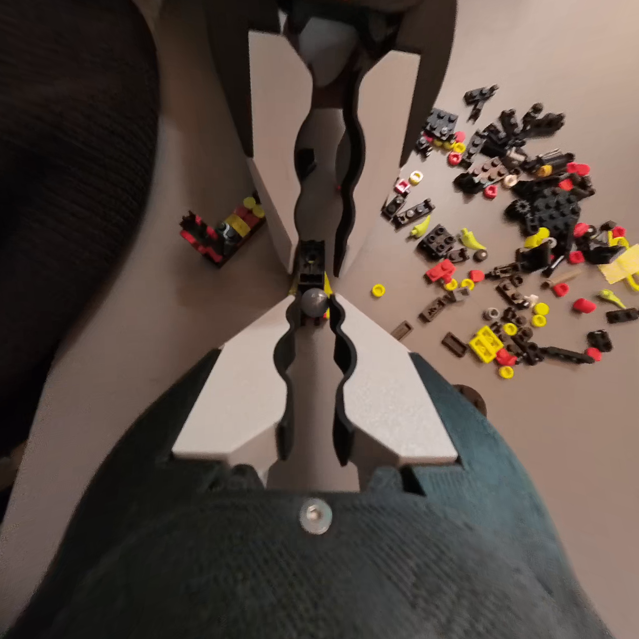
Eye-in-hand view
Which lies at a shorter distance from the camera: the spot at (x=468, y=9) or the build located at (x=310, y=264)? the build located at (x=310, y=264)
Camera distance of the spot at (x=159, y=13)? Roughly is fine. 21 centimeters
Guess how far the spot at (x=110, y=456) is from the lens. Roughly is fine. 6 centimeters
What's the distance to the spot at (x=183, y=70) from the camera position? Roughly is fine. 20 centimeters
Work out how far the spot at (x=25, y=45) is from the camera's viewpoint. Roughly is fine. 14 centimeters
